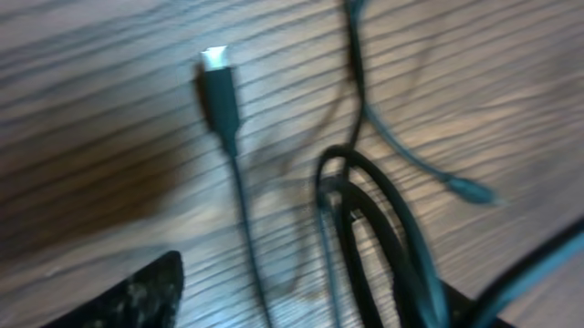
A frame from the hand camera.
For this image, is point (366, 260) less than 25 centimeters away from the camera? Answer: yes
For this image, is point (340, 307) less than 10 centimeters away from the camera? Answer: no
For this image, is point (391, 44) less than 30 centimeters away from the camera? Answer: yes
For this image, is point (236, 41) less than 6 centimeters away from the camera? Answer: no
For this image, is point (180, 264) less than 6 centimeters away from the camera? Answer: no
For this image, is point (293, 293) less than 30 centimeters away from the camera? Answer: yes
